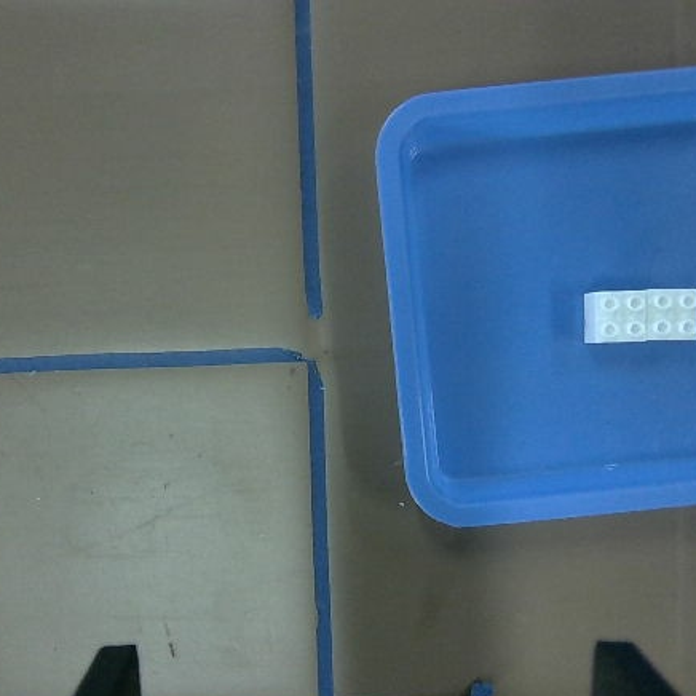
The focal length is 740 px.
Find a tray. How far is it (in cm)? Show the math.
Position in the image: (533, 195)
Edges: (594, 77), (634, 509)
Apparent size = √((634 − 594)² + (509 − 77)²) = 434 px
Actual size ≈ 26.4 cm
Distance from the camera = focal length × actual size ÷ apparent size = 740 × 26.4 ÷ 434 = 45.0 cm
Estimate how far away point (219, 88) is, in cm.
47.8
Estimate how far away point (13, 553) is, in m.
0.497
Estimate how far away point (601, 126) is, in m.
0.473
